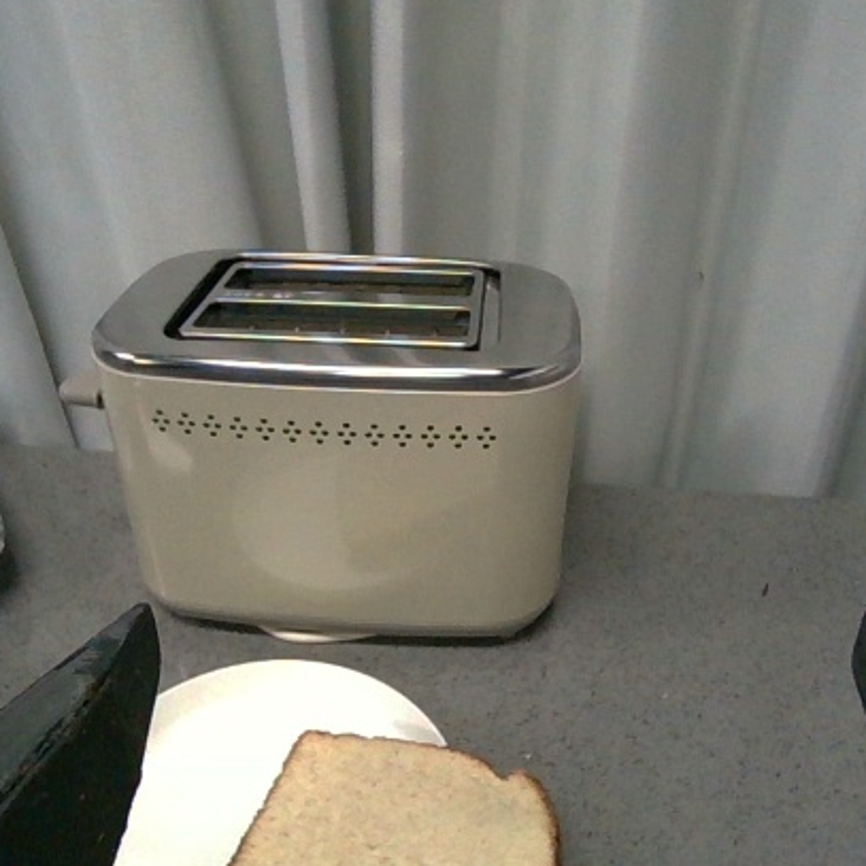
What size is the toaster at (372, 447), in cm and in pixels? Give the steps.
Actual size ≈ 23.6 cm
Edge pixels: (114, 438), (571, 454)
Apparent size = √((571 − 114)² + (454 − 438)²) = 457 px
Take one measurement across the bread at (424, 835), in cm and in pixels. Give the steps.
Actual size ≈ 13.5 cm
Edge pixels: (245, 835), (558, 835)
Apparent size = 558 − 245 = 313 px
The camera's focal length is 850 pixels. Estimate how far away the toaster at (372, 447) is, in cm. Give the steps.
Depth = focal length × actual size / apparent size = 850 × 23.6 / 457 = 43.9 cm
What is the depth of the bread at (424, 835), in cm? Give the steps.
Depth = focal length × actual size / apparent size = 850 × 13.5 / 313 = 36.7 cm
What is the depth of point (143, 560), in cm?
48.7
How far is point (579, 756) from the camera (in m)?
0.42
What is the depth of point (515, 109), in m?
0.55
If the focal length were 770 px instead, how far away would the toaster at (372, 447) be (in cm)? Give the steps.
Depth = focal length × actual size / apparent size = 770 × 23.6 / 457 = 39.8 cm
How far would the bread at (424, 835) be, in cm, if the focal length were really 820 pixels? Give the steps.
Depth = focal length × actual size / apparent size = 820 × 13.5 / 313 = 35.4 cm
